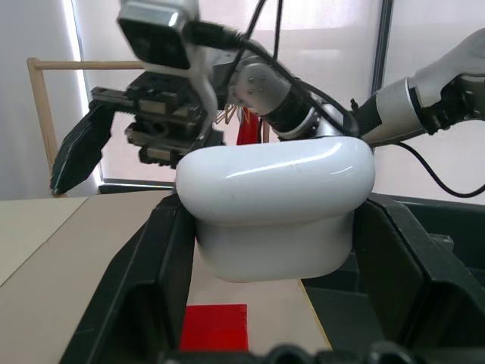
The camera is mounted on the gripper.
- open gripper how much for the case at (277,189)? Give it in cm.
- That'd be about 4.5 centimeters.
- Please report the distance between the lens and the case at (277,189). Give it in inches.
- It's roughly 3.0 inches from the lens.
